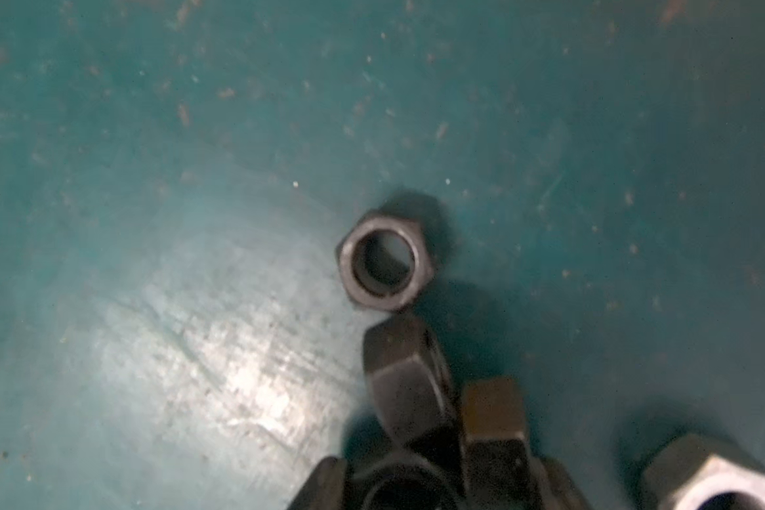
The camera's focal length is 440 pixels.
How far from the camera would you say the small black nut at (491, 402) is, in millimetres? 86
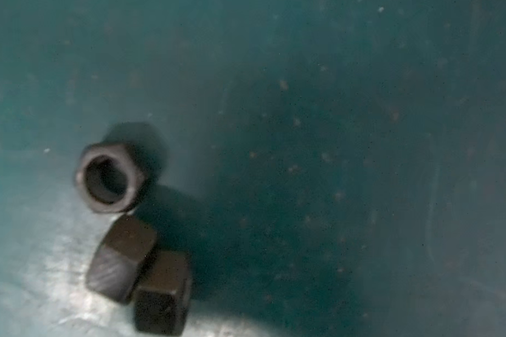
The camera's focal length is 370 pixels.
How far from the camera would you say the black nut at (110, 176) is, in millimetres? 107
